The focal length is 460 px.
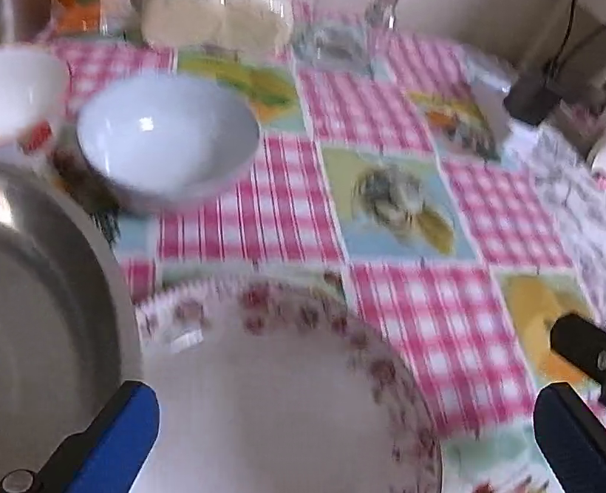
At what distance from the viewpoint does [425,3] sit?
0.599m

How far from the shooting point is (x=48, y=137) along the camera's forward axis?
0.238m

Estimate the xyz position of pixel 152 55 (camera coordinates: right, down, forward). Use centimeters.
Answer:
(-14.4, -17.8, 38.3)

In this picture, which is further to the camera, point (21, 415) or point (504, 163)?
point (504, 163)

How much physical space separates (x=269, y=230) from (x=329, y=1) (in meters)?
0.265

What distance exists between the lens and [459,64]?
561 mm

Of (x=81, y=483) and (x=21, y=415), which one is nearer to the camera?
(x=81, y=483)

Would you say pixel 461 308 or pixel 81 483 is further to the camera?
pixel 461 308

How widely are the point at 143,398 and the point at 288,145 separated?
0.284 metres

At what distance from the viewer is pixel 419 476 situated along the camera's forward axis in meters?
0.205

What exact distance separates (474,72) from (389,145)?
285 mm

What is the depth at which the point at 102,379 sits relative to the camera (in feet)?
0.551

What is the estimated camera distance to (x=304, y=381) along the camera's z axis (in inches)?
9.29

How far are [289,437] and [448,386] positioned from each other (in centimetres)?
11.2

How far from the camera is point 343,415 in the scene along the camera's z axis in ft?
0.753

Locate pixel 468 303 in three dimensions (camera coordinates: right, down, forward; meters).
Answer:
(0.119, 0.041, 0.311)

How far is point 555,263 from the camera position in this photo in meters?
0.373

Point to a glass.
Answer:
(357,5)
